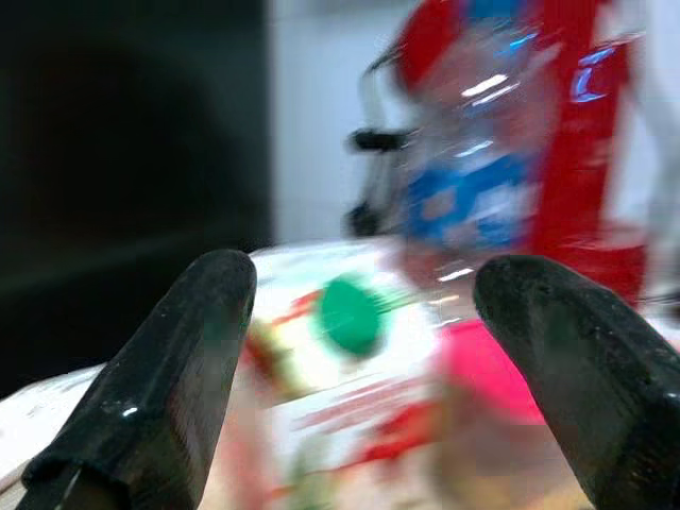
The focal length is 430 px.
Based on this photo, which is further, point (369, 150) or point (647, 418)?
point (369, 150)

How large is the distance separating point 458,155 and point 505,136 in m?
0.020

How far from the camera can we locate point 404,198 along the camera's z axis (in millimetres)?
199

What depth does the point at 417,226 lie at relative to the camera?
191 mm

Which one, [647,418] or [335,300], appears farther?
[335,300]

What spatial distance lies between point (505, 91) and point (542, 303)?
0.436 feet

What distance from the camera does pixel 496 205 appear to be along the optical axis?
178mm

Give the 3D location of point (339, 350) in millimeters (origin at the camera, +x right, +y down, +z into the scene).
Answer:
(0, 32, 135)

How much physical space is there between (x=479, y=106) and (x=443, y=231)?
0.055 metres

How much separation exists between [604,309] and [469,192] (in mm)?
117

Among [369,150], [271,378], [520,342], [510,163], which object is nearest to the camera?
[520,342]

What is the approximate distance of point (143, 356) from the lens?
0.200 feet

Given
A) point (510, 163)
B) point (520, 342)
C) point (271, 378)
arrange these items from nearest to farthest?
point (520, 342) → point (271, 378) → point (510, 163)

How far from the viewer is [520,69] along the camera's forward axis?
18.5 centimetres

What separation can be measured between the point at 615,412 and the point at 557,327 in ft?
0.053

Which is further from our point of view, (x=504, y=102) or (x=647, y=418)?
(x=504, y=102)

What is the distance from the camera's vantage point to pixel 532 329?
0.082 m

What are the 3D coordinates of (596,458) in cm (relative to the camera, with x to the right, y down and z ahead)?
(4.1, 3.3, 6.7)

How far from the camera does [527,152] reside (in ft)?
0.590

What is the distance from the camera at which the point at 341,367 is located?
0.438 feet

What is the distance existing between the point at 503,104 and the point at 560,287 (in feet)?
0.420

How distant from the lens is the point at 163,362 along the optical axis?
0.198 ft

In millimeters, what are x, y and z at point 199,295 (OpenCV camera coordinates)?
(-24, 8, 73)
